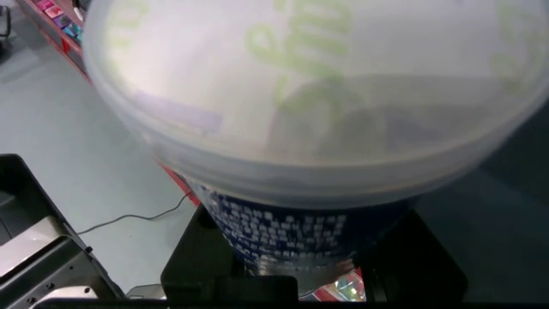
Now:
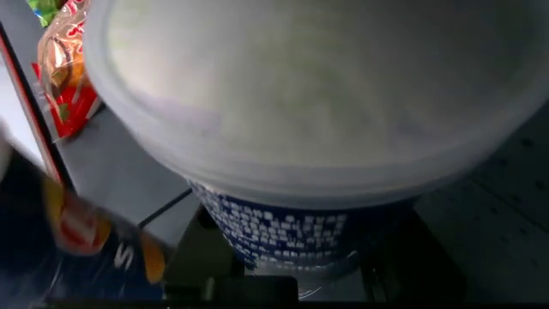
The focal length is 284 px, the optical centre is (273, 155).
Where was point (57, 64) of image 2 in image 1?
out of view
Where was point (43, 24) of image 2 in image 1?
out of view
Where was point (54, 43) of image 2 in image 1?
out of view
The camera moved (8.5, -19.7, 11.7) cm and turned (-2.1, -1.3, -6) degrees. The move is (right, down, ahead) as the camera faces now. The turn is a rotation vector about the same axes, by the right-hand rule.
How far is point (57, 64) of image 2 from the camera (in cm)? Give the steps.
Same point in image 1: out of view, so can't triangulate
Depth by eye ≈ 33.1 cm
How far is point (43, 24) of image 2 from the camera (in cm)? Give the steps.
Same point in image 1: out of view, so can't triangulate
Depth by eye ≈ 49.3 cm
